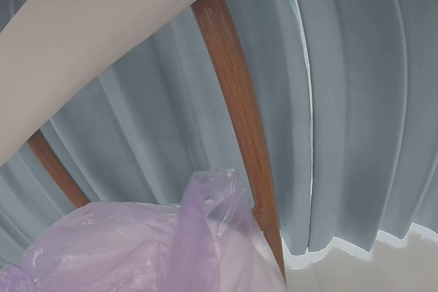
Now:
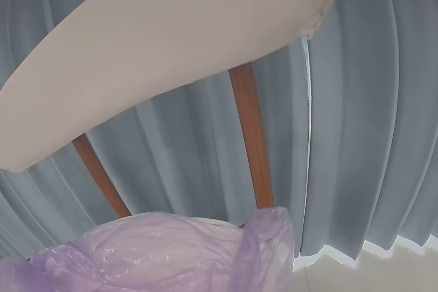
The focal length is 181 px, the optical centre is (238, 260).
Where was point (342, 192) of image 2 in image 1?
[351, 176]
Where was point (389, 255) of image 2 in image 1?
[404, 244]
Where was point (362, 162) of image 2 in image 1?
[372, 140]
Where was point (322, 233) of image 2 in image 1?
[331, 223]
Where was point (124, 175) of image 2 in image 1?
[102, 176]
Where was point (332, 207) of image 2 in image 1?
[341, 194]
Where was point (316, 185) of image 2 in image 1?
[322, 169]
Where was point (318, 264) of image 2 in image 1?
[328, 259]
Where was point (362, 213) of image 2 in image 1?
[376, 199]
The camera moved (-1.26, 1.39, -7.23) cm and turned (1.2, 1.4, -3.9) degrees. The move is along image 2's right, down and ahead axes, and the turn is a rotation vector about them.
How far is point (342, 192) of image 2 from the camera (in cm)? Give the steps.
Same point in image 1: (351, 176)
Lens distortion: too large to triangulate
Depth ~ 51.3 cm
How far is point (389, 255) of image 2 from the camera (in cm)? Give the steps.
Same point in image 1: (404, 244)
Lens distortion: too large to triangulate
Depth ~ 64.1 cm
